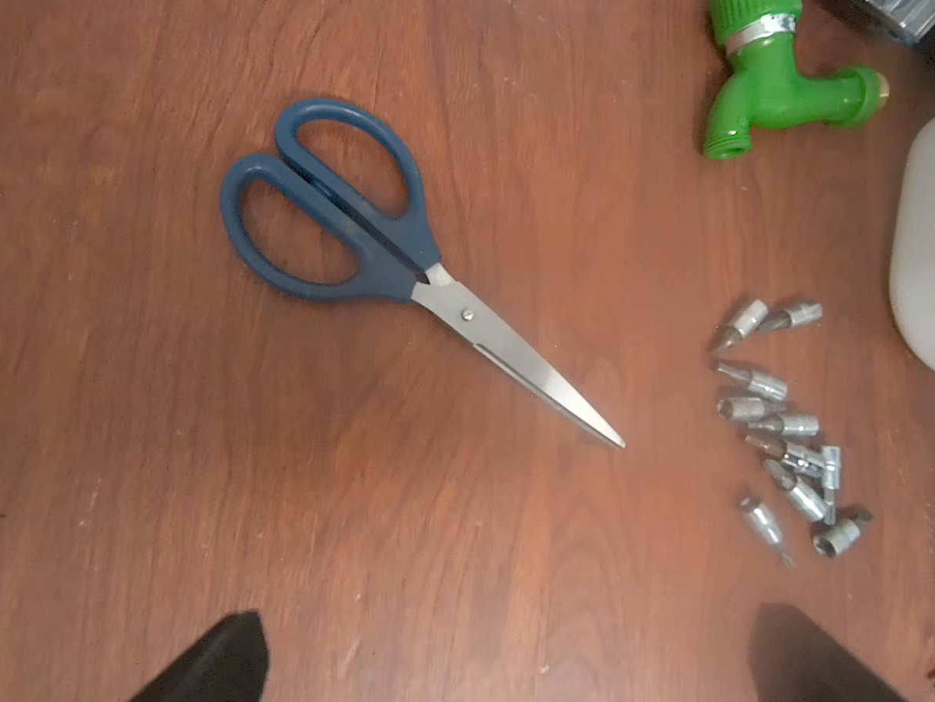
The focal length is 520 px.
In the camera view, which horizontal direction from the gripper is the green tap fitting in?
right
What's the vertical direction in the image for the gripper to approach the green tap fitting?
up
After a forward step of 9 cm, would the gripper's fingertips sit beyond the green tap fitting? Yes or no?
No.
